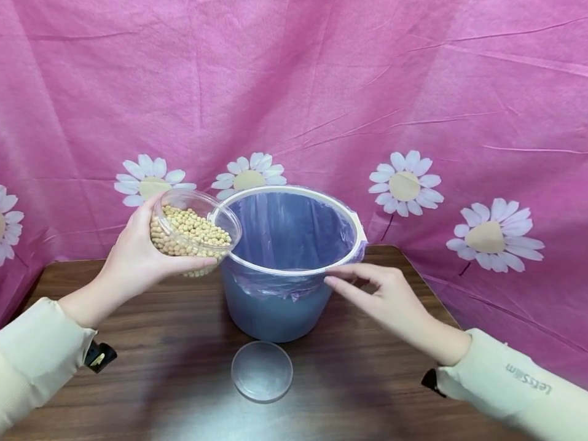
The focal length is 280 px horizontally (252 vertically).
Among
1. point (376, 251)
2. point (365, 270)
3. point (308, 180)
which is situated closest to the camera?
point (365, 270)

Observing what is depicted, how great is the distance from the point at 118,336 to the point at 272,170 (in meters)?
0.534

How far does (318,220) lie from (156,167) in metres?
0.372

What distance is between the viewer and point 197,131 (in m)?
0.540

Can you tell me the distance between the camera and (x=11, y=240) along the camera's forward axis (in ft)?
1.720

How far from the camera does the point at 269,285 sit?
1.331ft

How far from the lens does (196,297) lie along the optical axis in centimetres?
65.8

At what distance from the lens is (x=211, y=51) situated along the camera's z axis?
0.461 metres

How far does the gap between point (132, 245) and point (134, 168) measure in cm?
36.5

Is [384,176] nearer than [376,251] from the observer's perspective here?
Yes

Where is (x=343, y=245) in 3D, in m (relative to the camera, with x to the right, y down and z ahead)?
(0.087, 0.050, 0.531)

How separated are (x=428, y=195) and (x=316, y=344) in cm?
44.3

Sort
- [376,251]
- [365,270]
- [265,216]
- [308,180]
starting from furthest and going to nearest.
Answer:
1. [376,251]
2. [308,180]
3. [265,216]
4. [365,270]

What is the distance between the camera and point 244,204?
0.574 m

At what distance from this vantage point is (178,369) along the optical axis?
0.515 m

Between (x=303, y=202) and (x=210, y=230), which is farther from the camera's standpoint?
(x=303, y=202)

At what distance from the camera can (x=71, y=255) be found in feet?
2.243

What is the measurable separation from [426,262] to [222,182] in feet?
1.955

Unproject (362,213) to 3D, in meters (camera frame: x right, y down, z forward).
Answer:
(0.189, -0.023, 0.839)

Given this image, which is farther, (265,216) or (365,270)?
(265,216)

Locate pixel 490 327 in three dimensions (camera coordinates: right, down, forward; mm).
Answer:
(420, 257, 690)

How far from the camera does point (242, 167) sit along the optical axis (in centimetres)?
66.5

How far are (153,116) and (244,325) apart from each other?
1.640ft
